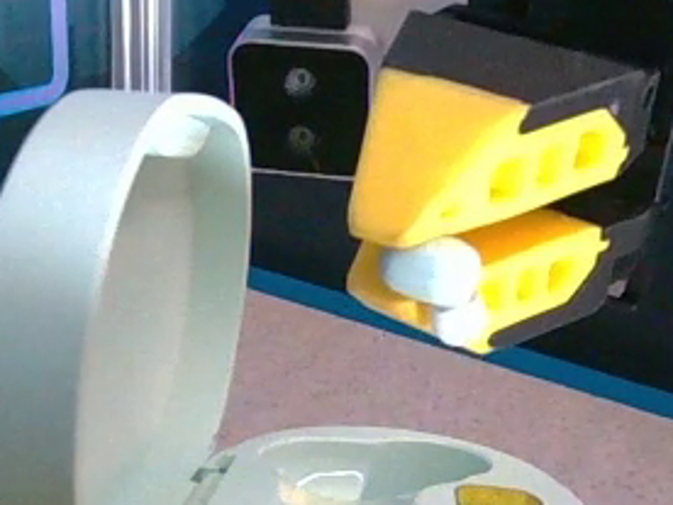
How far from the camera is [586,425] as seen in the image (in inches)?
25.57

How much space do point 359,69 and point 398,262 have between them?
9.4 centimetres

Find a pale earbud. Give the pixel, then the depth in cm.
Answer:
[435, 279], 18.9 cm

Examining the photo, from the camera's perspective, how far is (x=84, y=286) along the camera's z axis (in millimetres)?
66

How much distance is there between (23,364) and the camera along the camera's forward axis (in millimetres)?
66

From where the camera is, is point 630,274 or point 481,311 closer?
point 481,311

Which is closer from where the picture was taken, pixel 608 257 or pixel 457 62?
pixel 457 62

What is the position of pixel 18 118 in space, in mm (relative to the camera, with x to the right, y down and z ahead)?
(-254, -107, 772)

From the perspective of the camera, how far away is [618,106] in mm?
203

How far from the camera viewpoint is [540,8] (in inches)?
9.10

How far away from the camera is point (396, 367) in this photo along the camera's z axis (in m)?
0.710

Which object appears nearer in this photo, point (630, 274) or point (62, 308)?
point (62, 308)

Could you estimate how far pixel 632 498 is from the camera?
57.5cm

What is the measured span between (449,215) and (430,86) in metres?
0.027

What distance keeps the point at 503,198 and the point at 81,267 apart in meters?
0.142

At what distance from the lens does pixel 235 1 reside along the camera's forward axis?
0.804 meters

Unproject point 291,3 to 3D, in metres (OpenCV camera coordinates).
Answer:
(-0.013, -0.071, 0.274)

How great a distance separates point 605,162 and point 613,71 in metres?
0.021
